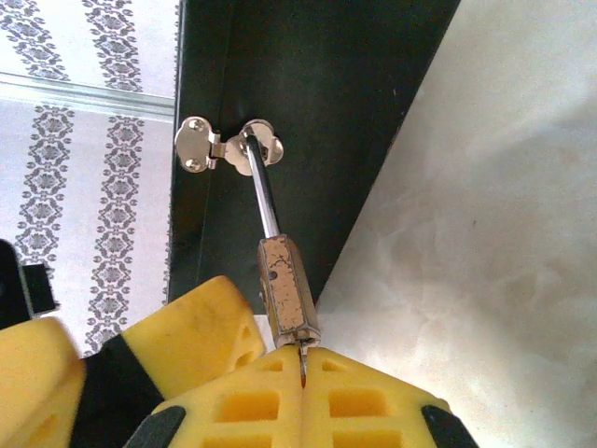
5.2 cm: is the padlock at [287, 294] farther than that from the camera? yes
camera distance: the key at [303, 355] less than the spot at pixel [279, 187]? yes
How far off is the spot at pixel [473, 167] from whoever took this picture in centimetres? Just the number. 10.9
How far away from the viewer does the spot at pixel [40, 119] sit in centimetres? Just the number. 73.4
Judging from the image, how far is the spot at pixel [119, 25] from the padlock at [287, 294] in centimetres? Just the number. 67.4
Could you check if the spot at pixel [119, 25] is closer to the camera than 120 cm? yes
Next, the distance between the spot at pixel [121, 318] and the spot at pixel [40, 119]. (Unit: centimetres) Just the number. 43.6
